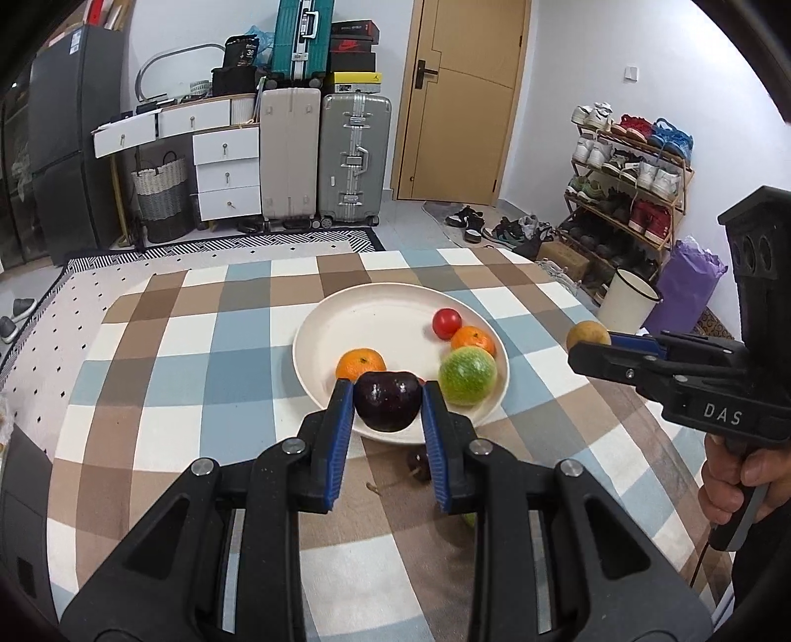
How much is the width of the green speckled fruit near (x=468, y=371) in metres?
I'd estimate 0.06 metres.
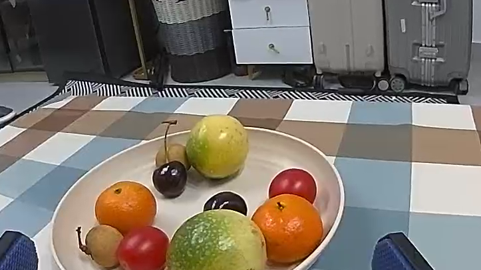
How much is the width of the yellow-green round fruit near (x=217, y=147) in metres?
I'd estimate 0.05 metres.
